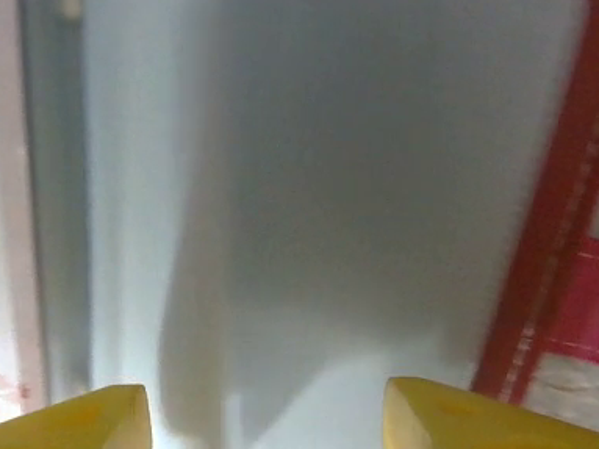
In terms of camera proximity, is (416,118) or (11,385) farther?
(11,385)

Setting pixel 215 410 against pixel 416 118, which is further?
pixel 215 410

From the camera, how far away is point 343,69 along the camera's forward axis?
3.44 inches

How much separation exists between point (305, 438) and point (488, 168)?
0.062 metres

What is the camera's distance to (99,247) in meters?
0.098

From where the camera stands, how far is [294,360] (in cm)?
11.3

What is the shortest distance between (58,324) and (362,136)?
0.061m

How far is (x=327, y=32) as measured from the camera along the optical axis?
0.279 feet

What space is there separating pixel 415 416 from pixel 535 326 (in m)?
0.032

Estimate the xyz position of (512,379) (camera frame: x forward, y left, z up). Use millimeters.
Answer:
(107, -35, -26)

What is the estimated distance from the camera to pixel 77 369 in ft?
0.361

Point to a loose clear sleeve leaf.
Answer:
(196, 398)

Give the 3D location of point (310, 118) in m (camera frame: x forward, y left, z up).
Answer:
(0.091, -0.002, 0.016)

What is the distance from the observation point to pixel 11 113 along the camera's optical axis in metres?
0.087

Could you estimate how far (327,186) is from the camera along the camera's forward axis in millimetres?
96

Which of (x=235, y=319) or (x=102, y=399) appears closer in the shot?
(x=102, y=399)

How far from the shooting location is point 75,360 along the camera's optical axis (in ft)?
0.358

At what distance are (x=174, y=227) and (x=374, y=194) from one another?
0.105ft
